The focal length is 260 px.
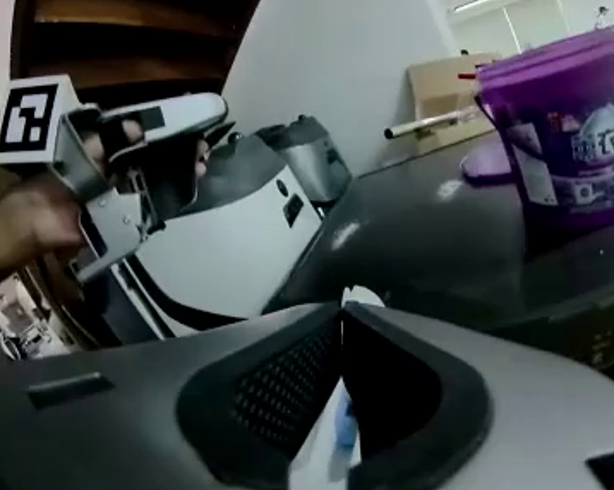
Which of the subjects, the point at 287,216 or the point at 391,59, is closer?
the point at 287,216

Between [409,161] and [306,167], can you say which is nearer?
[409,161]

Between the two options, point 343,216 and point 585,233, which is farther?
point 343,216

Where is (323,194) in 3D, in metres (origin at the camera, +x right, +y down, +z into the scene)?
(0.072, -0.229, 1.171)

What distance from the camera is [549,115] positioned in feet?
0.425

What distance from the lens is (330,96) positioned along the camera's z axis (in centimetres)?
139.9

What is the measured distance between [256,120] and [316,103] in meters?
0.450

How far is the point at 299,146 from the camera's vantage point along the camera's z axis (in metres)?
1.095

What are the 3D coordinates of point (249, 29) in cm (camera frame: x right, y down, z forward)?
(-41.1, -130.3, 126.6)

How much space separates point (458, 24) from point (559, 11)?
100.19 inches

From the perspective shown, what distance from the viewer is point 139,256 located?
53.6 centimetres

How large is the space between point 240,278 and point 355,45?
1405 millimetres

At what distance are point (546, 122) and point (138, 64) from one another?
5.099 ft

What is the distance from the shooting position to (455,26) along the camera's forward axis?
367.8 centimetres

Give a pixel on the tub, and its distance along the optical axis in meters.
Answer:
[577,137], 0.123 meters

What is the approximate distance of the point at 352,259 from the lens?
14.24 inches

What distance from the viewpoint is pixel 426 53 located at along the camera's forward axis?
109.2 centimetres

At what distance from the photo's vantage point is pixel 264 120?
5.307 ft
